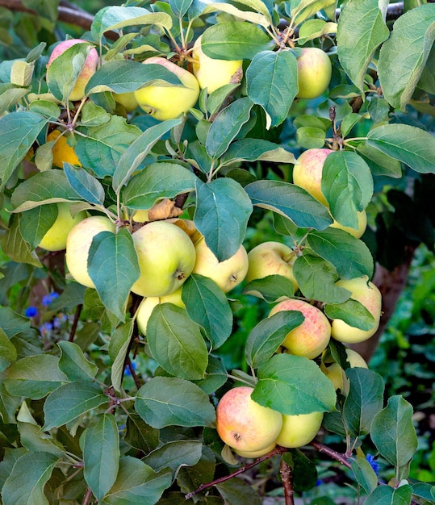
Q1. What width must the gripper clear to close on the apple seen at (162, 258)? Reply in plain English.
A1. I'd estimate 6.7 centimetres.

Q2. Jaw opening for the red-blushed apple seen at (246, 421)? Reply in plain English.
A2. Best guess: 6.6 centimetres.

Q3. How far does the camera sit from the red-blushed apple seen at (246, 421)? Reply in plain English.
A3. Close to 89.2 centimetres.

Q4. What is the maximum extent of the green leaf seen at (290, 203)? Reply in plain English.
A4. It comes to about 8.7 centimetres.

